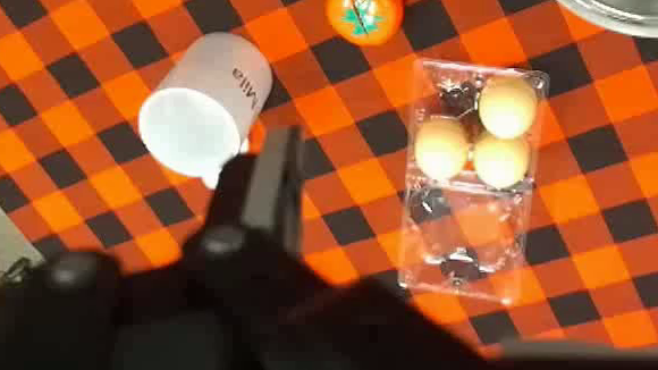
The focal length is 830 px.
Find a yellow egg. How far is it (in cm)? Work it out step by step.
Pixel: (441, 144)
Edges: (441, 117), (441, 179)
Size in pixels = 179 - 117 = 62 px
Actual size: about 4.9 cm
Distance from the camera = focal length * actual size / size in pixels = 830 * 4.9 / 62 = 65.6 cm
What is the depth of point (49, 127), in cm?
79.8
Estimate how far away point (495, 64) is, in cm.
66.9
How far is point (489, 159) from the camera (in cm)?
63.5
